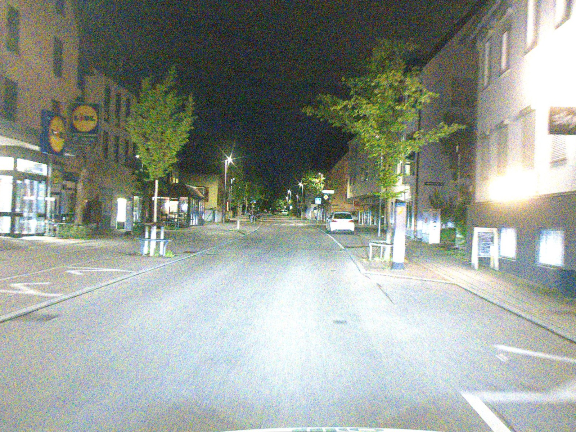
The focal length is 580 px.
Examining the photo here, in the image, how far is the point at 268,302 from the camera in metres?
10.4

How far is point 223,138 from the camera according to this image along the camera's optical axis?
67.4m

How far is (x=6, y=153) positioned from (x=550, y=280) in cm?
1862

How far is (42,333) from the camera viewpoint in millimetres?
7508

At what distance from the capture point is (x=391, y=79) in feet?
62.0

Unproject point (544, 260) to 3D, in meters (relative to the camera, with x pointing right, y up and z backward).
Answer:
(5.91, -0.97, -13.22)

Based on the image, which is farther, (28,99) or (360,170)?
(360,170)

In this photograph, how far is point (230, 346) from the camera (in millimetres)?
6926

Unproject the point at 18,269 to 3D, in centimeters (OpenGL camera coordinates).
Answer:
(-623, -118, -1366)

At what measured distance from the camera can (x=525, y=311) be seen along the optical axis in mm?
9217

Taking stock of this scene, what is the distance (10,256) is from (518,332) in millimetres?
13681

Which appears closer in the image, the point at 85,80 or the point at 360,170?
the point at 85,80

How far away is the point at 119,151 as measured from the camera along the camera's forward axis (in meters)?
39.1

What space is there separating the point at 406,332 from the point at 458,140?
2101 centimetres

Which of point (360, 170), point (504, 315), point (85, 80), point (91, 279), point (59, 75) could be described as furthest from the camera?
point (360, 170)

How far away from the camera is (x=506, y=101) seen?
53.9 ft

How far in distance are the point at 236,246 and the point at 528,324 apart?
18.9m

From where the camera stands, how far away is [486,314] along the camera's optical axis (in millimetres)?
9151

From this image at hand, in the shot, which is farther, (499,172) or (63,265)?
(499,172)

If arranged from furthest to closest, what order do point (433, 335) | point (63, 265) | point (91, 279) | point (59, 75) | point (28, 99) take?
point (59, 75)
point (28, 99)
point (63, 265)
point (91, 279)
point (433, 335)

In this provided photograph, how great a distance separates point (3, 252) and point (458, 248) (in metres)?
16.2

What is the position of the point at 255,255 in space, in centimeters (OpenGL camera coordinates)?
(-118, -135, -2096)

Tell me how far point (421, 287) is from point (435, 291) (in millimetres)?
633
